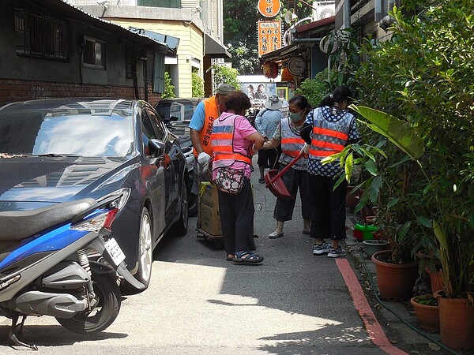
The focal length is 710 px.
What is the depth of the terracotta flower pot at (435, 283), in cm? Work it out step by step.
Edges: (429, 270), (433, 294)
Actual size ≈ 18.8 cm
Size in pixels = √((433 - 429)² + (294 - 270)²) = 24 px
Distance from the camera = focal length · actual size / size in pixels = 710 · 18.8 / 24 = 556.2 cm
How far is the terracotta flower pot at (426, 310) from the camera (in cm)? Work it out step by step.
Edges: (422, 294), (433, 332)
Actual size ≈ 30.4 cm
Size in pixels = √((433 - 422)² + (332 - 294)²) = 40 px
Distance from the camera = focal length · actual size / size in pixels = 710 · 30.4 / 40 = 539.6 cm
